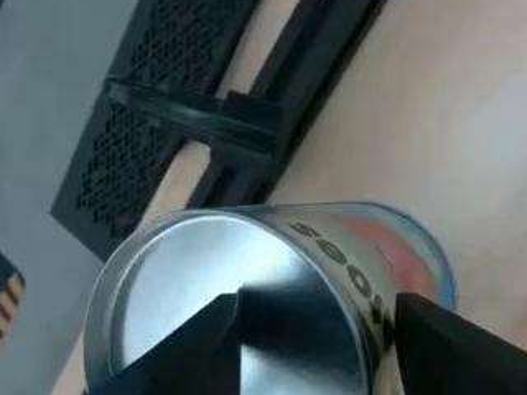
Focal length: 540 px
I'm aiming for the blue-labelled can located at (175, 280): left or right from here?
left

